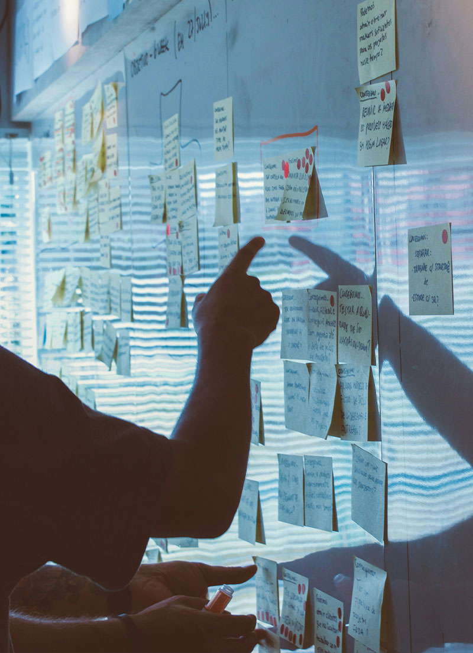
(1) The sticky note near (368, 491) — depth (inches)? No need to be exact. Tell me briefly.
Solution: Roughly 40 inches.
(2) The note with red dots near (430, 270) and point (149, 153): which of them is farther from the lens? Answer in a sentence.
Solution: Point (149, 153) is further.
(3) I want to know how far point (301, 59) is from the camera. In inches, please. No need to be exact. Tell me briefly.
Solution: 43 inches, roughly.
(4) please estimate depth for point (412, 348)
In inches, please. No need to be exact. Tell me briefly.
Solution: About 38 inches from the camera.
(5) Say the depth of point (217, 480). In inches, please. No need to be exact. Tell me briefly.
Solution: 37 inches, roughly.
